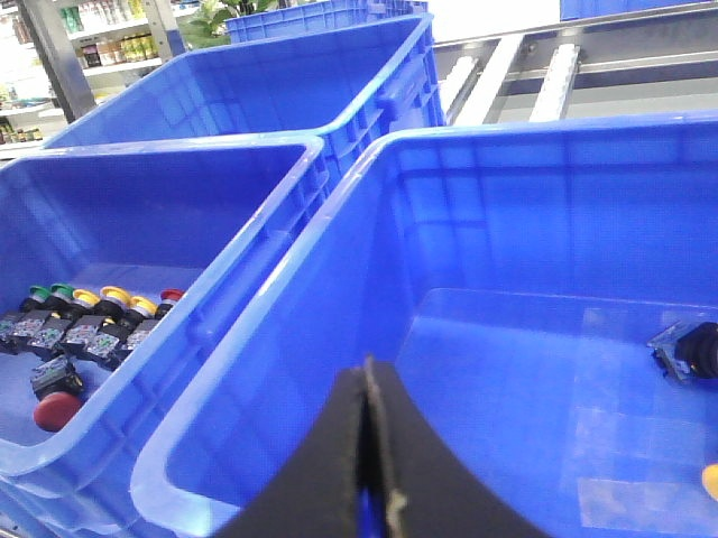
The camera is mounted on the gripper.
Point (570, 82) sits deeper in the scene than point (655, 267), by 46 centimetres.
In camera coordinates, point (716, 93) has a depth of 86 centimetres.
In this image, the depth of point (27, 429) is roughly 51 centimetres.
